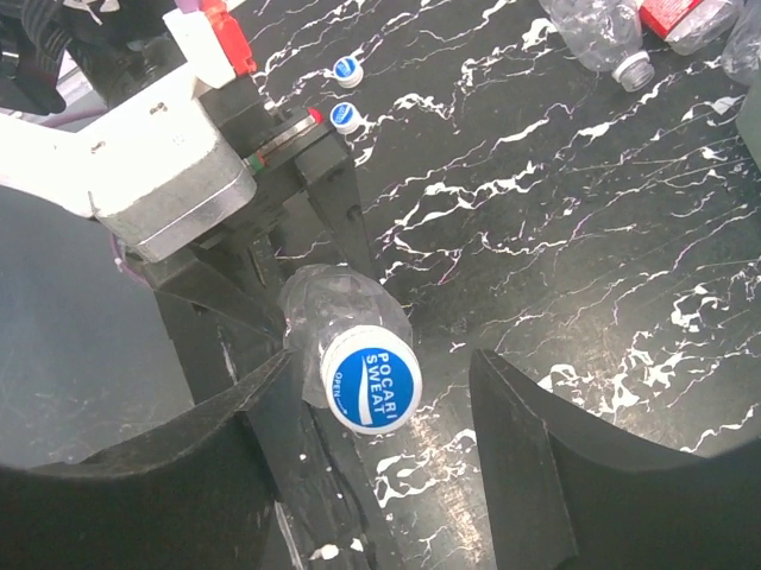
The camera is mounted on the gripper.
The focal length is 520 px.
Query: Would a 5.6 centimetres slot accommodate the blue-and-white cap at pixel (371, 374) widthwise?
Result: Yes.
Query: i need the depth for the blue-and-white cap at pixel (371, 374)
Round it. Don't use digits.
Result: Fifteen centimetres.
